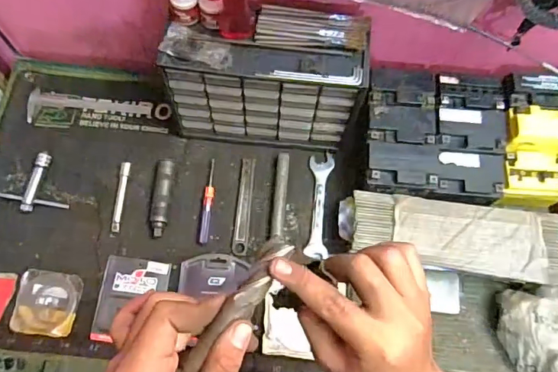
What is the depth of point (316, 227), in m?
0.77
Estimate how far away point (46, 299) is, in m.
0.70
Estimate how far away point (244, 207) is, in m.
0.77
